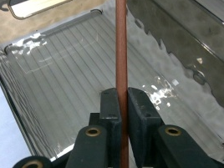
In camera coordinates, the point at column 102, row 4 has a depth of 26.6 centimeters.
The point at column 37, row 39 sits 24.4 centimeters from the camera.
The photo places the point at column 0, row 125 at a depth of 18.3 centimeters.
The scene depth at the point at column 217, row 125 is 19.9 centimeters.
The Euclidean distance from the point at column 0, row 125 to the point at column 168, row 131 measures 18.2 centimeters.
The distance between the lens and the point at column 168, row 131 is 6.5 centimeters.
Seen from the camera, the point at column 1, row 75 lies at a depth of 13.6 centimeters.
